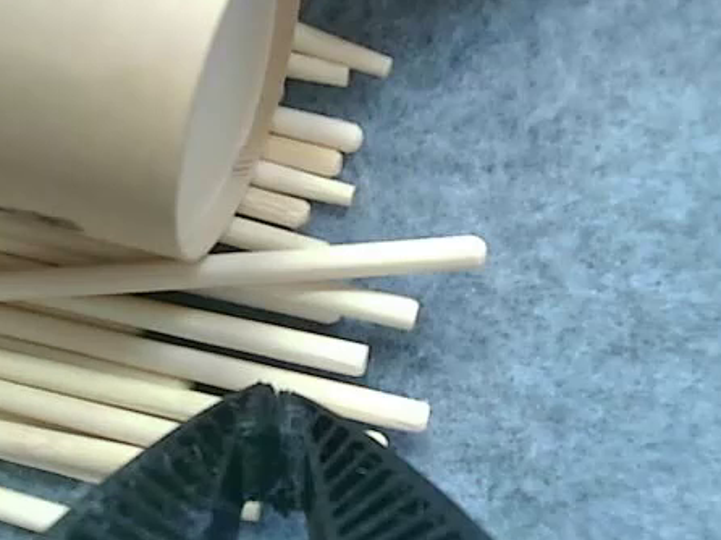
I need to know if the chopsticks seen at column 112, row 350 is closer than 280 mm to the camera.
Yes
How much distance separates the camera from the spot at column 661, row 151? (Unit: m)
0.136
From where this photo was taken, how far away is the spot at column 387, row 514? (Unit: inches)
3.8
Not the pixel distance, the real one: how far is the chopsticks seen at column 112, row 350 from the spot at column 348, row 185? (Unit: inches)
2.1
